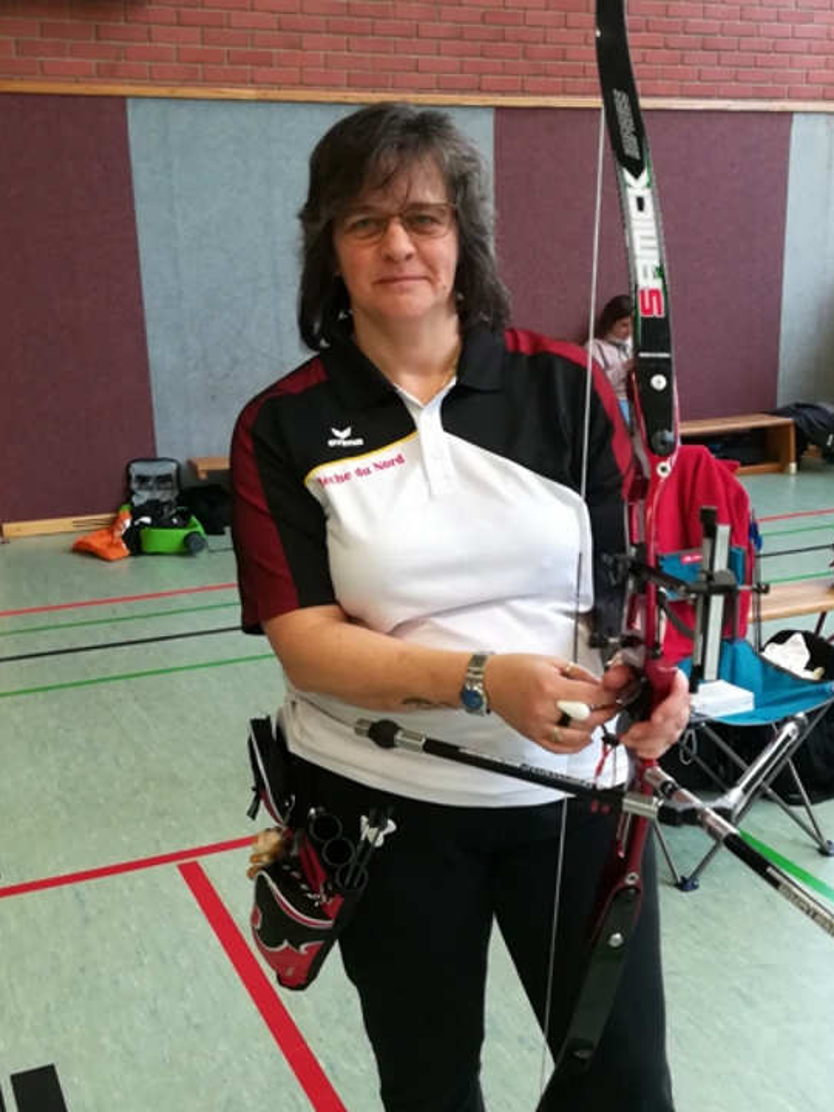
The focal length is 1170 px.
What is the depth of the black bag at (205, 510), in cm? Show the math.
Edges: (207, 483), (207, 534)
Actual size: about 24.1 cm
Apparent size = 534 - 483 = 51 px
Depth = focal length * actual size / apparent size = 1170 * 24.1 / 51 = 552.9 cm
